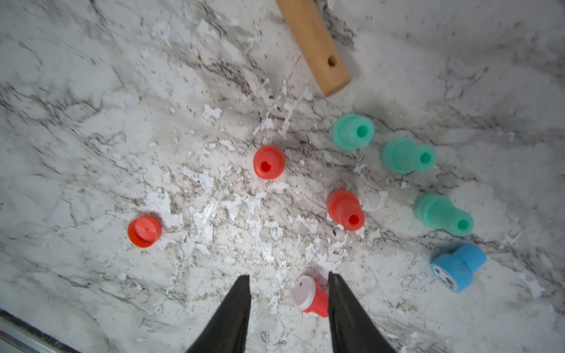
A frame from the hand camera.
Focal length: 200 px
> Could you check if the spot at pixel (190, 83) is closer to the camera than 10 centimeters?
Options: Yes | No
No
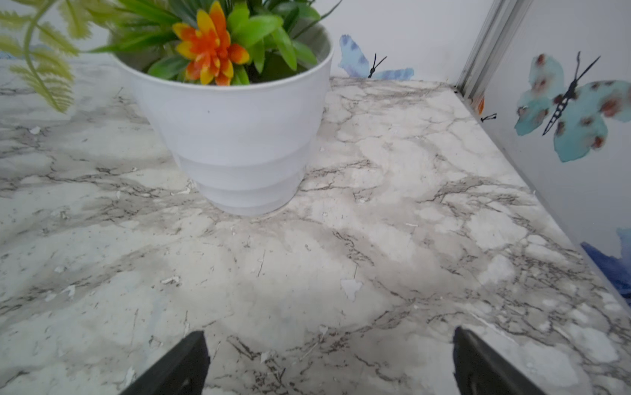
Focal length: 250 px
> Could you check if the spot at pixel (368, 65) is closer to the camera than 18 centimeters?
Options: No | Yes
No
